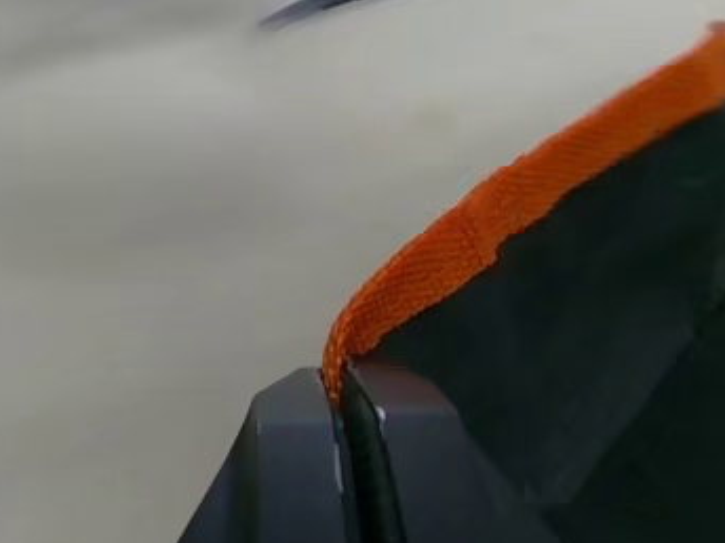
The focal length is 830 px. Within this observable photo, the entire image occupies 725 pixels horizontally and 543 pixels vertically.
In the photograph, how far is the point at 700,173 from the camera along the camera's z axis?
17.3cm

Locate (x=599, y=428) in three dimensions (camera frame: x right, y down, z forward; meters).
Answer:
(0.038, 0.026, 0.139)

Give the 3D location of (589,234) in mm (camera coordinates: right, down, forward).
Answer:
(39, -6, 152)

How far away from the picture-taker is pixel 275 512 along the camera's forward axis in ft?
0.214

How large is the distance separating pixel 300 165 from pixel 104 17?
7.9 cm

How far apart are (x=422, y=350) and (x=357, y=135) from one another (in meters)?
0.085

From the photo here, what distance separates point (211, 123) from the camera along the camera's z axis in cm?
19.5

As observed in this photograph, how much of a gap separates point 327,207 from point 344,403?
0.308 feet

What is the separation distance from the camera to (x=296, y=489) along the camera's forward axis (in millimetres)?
67

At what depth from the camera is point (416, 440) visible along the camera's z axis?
0.073 m

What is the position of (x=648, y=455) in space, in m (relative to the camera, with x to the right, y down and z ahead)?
(0.046, 0.030, 0.140)

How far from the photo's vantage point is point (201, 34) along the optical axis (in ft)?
0.718

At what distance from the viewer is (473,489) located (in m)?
0.069

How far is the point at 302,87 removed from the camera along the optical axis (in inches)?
8.18

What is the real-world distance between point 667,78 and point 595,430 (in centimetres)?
7.4

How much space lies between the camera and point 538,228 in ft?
0.469
